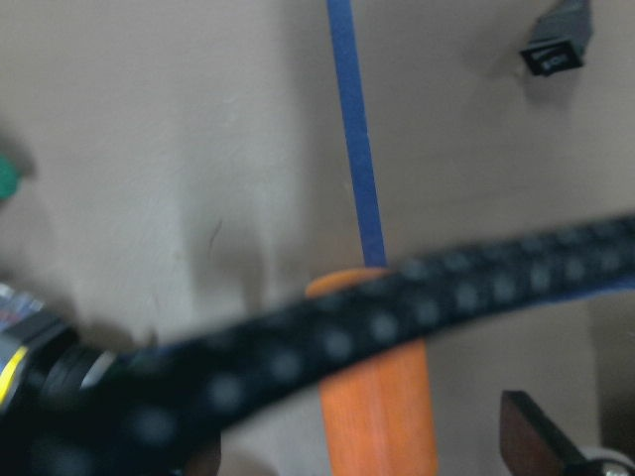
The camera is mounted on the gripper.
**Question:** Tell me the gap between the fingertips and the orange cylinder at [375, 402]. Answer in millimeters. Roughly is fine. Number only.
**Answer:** 21

